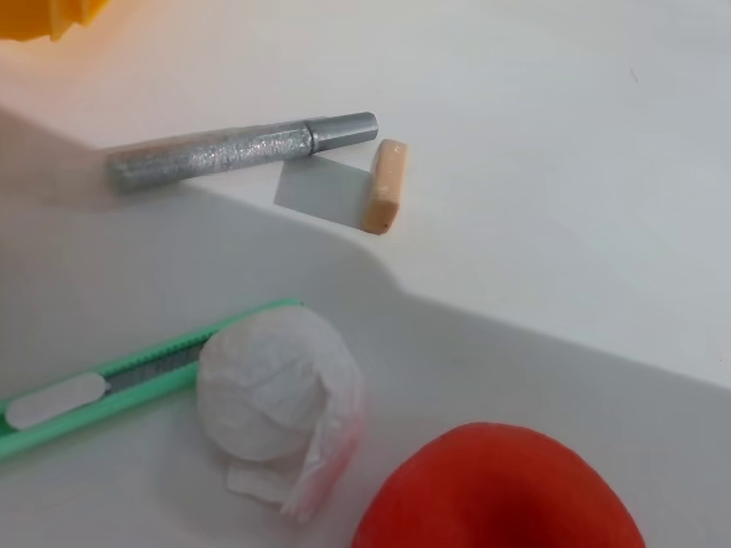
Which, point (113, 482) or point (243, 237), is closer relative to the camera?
point (113, 482)

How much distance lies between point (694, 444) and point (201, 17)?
0.27 metres

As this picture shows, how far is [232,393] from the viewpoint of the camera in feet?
0.71

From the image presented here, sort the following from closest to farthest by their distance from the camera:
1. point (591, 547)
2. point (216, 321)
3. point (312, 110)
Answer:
1. point (591, 547)
2. point (216, 321)
3. point (312, 110)

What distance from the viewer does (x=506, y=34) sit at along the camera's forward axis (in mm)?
400

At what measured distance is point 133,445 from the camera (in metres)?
0.23

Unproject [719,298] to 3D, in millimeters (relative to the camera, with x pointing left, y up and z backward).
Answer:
(-156, -11, -341)

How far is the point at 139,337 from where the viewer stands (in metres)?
0.25

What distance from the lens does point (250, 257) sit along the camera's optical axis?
0.28 meters

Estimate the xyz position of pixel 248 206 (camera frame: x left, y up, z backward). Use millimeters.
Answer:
(46, 27, -295)

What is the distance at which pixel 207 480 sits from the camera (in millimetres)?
235

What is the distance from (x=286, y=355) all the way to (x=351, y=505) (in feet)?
0.20

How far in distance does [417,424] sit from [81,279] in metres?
0.13

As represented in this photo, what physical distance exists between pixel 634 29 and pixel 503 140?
140 mm

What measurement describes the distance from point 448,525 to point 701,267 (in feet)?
0.68

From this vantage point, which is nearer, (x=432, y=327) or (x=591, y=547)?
(x=591, y=547)

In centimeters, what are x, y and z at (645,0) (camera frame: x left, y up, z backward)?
(-16.5, 16.2, -45.5)

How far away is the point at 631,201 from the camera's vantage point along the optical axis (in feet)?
1.18

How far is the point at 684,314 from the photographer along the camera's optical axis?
33.0cm

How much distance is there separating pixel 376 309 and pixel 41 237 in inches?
4.81

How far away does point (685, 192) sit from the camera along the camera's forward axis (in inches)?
14.66

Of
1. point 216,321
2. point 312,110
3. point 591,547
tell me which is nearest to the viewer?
point 591,547

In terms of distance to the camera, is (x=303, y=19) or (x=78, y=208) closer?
(x=78, y=208)
